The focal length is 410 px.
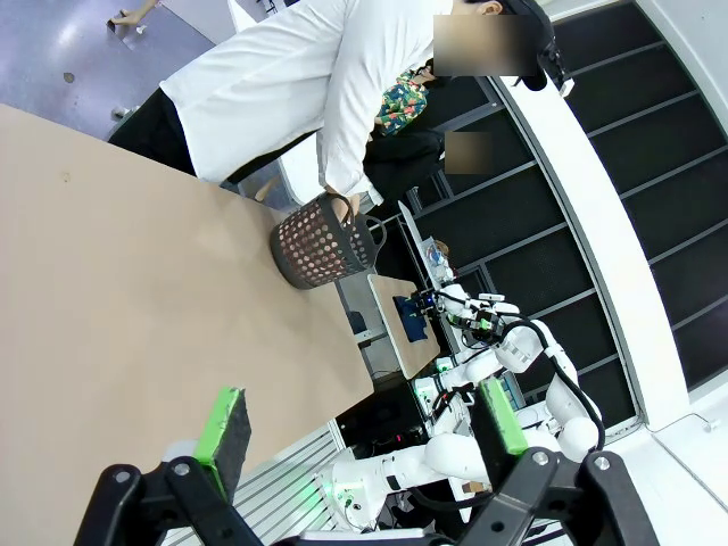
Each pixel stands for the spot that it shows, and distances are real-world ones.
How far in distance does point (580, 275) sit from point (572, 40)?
294.9cm

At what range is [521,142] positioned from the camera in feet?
15.09

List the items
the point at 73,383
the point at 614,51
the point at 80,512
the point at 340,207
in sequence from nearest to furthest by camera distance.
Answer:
the point at 80,512
the point at 73,383
the point at 340,207
the point at 614,51

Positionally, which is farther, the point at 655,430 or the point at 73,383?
the point at 655,430

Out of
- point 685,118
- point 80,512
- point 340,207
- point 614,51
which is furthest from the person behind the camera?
point 614,51

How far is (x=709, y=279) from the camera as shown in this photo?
11.331 feet

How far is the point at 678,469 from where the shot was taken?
2.68 metres

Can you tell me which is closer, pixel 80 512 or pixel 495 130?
pixel 80 512

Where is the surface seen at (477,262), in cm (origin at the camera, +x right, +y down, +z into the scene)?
(135.3, -19.9, 474.6)

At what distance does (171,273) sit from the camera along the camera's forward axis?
0.64 m

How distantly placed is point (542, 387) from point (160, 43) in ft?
15.91

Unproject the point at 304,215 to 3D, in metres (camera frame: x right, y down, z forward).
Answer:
(-0.142, -0.155, 0.997)

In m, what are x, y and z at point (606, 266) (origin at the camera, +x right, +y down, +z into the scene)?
(2.659, -0.134, 3.957)

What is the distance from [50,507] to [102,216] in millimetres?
419

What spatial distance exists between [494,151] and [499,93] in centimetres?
77.2

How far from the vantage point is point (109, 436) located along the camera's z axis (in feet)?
1.35

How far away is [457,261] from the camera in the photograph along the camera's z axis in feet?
15.95

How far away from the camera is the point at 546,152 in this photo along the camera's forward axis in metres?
4.24

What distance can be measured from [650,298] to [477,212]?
228.6 cm

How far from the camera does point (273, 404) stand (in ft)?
2.51

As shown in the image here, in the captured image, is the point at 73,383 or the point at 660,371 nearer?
the point at 73,383

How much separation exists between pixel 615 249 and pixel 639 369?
134.4 cm

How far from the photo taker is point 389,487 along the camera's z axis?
3.307ft
